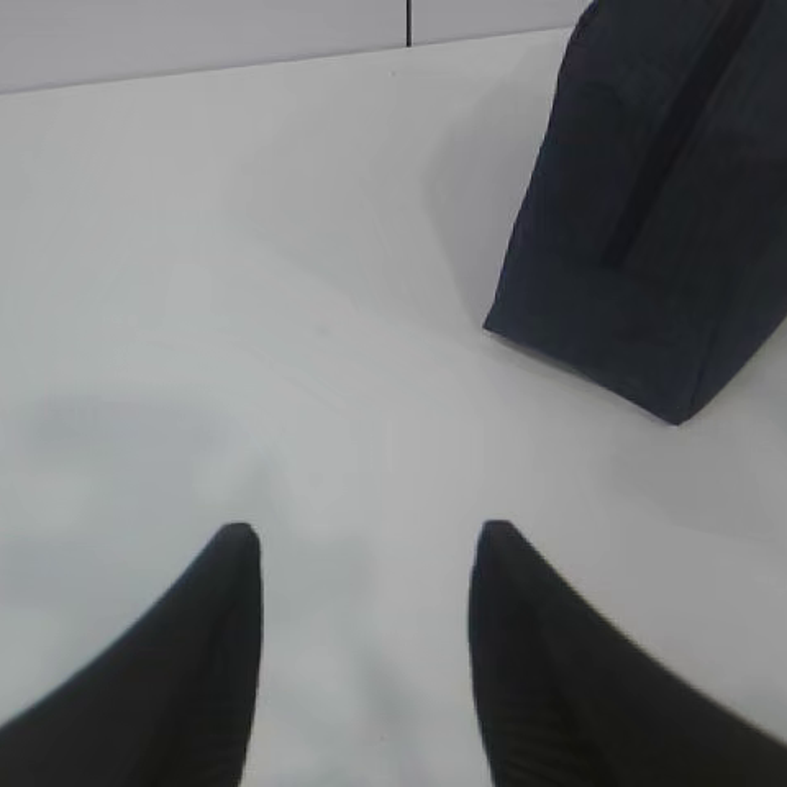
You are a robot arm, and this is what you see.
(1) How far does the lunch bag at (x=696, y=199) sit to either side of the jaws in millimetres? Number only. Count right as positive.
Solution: 148
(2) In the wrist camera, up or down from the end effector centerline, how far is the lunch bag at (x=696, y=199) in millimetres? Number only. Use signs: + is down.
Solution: -13
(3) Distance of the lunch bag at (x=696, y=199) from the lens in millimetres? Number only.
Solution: 357
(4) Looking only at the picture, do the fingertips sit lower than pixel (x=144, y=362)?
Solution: yes
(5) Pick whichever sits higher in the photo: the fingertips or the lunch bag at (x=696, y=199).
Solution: the lunch bag at (x=696, y=199)
